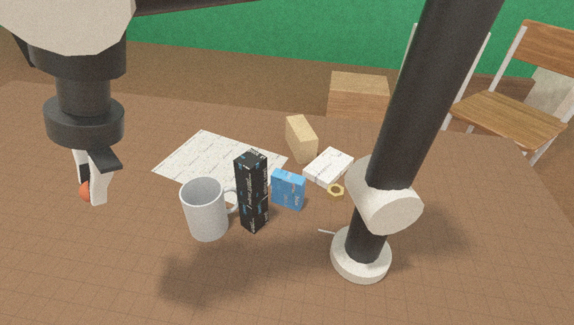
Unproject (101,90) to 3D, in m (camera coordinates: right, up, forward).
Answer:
(-0.163, 0.063, 0.259)

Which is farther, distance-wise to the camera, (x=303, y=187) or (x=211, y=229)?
(x=303, y=187)

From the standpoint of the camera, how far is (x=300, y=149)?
30.12 inches

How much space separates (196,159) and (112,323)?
42.1 centimetres

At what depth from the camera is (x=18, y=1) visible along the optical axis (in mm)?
182

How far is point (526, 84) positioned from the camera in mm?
2080

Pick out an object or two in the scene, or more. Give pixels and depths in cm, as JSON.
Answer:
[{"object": "mug", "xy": [208, 215], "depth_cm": 56.1}, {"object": "box", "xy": [252, 189], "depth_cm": 54.1}]

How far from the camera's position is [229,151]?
32.89 inches

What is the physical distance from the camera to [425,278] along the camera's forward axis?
0.567m

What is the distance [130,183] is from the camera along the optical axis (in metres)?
0.730

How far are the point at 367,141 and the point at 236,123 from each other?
41.3 centimetres

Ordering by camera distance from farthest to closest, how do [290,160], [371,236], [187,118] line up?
1. [187,118]
2. [290,160]
3. [371,236]

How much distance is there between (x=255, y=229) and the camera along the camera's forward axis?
62.3 cm

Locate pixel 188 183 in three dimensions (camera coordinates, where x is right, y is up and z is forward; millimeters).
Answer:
(-197, -43, 589)

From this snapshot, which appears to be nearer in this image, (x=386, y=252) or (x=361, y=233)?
(x=361, y=233)

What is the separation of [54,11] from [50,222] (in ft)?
2.033

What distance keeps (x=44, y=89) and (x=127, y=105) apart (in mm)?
351

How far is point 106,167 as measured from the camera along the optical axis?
0.264 meters
